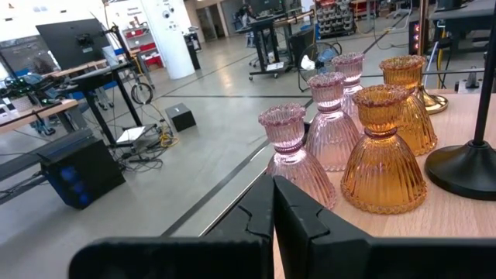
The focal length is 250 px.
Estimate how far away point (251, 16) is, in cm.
356.6
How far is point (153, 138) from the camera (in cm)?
302.2
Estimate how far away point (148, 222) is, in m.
1.778
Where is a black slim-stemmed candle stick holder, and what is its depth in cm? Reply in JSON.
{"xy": [460, 166], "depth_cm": 24.0}
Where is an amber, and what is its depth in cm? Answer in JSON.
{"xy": [383, 183], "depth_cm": 20.5}
